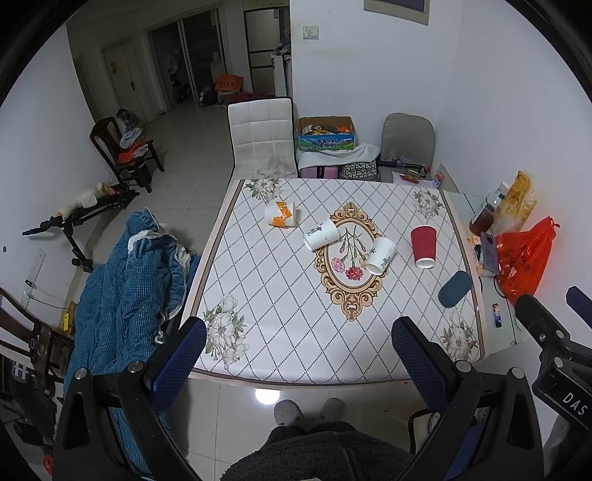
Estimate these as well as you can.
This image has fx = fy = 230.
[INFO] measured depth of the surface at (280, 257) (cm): 67.5
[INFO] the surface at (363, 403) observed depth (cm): 101.2
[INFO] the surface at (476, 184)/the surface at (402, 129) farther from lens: surface at (402, 129)
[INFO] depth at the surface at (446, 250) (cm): 67.1
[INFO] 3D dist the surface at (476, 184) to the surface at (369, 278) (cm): 89.9
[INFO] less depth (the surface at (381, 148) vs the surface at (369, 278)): surface at (369, 278)
